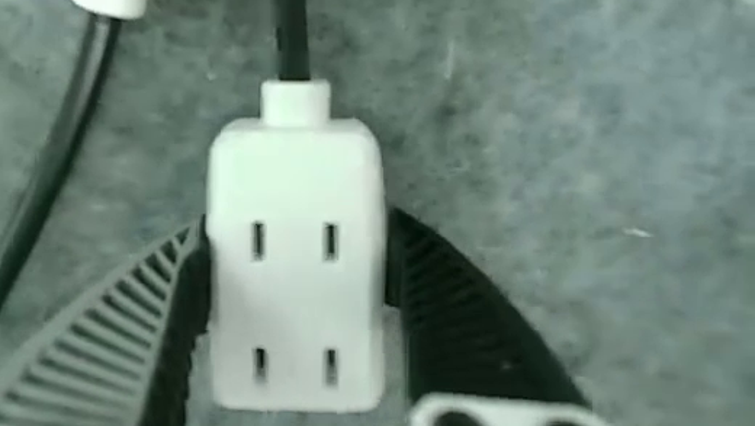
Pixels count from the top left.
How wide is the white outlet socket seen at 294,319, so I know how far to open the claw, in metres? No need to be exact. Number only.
0.03
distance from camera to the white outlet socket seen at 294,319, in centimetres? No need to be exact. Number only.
11
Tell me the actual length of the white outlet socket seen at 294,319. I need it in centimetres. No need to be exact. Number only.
5
